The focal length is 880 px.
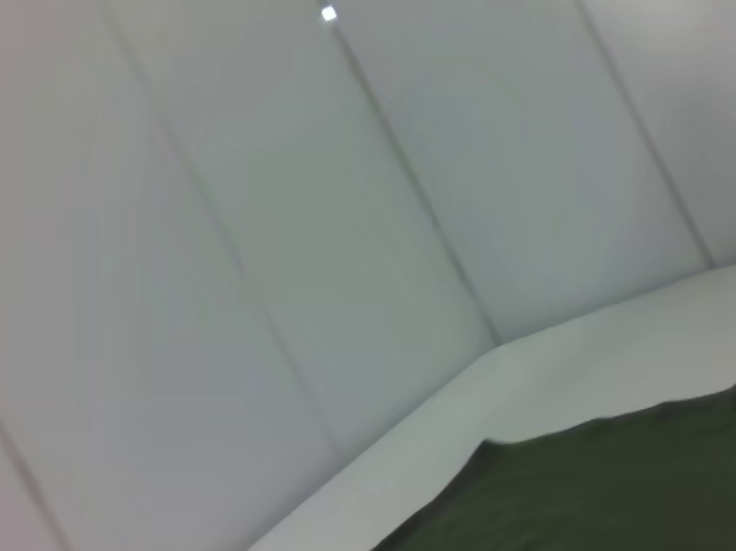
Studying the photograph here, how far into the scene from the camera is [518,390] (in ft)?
3.627

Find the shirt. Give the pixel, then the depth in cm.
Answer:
(602, 529), 60.1 cm

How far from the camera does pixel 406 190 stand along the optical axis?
144.1 cm

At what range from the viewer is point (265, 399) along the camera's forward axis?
1.160 metres

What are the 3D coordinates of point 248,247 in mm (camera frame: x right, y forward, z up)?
(-164, 1209, 38)

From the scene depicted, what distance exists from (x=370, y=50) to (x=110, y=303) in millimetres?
617

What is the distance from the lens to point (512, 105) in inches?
50.53

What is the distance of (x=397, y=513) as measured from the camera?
888mm

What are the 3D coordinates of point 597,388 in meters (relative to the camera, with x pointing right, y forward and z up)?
(0.239, 0.932, -0.118)

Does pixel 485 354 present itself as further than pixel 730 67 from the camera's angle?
Yes

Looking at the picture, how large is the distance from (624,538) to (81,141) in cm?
80.7

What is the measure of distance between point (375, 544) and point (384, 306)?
54.9 cm

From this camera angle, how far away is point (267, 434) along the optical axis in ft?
3.755

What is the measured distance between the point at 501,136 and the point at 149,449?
26.40 inches

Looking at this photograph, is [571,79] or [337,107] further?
[337,107]

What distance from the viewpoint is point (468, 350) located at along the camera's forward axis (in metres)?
1.431

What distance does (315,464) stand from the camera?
1181mm

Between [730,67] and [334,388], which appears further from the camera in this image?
[334,388]
